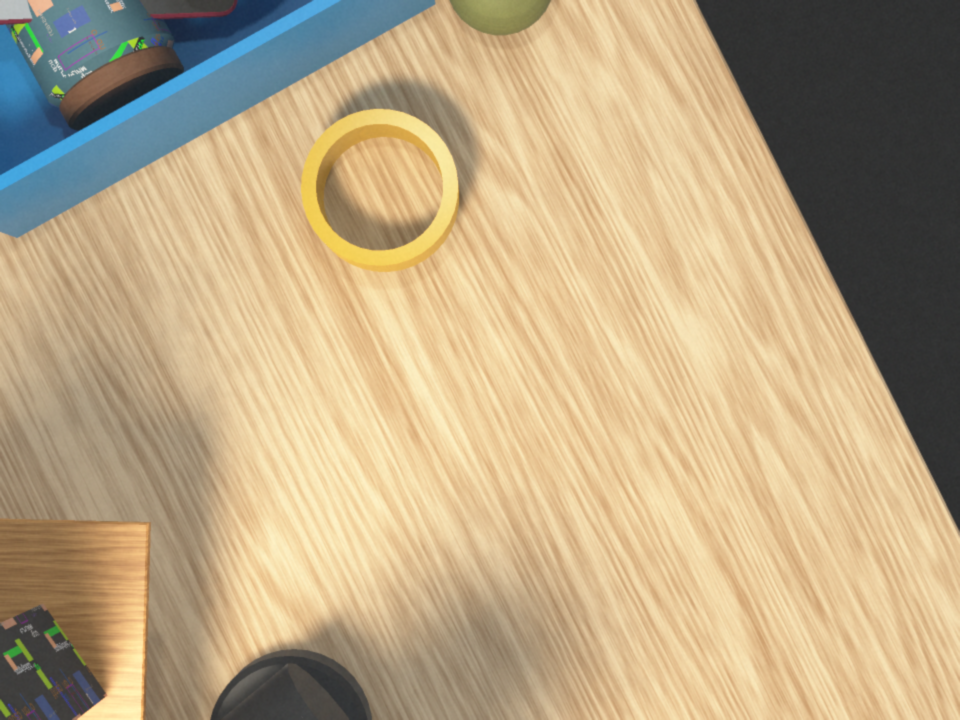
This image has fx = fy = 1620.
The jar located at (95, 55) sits 36.5in from the camera.
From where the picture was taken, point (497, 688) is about 39.5in away.
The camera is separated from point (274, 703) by 34.8in.
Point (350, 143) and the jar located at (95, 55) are 6.4in apart.
